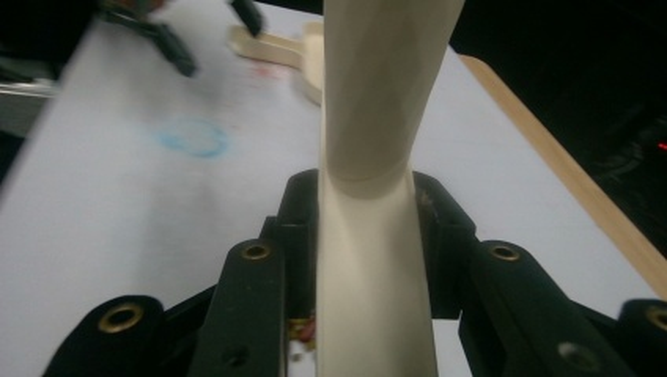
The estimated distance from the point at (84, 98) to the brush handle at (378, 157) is 28.5 cm.
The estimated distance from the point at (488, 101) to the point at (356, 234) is 45.3 cm.
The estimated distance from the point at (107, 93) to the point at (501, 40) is 134.0 cm.
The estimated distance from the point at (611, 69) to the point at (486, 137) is 121.2 cm.
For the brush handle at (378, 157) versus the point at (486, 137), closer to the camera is the brush handle at (378, 157).
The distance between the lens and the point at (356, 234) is 8.9 cm.
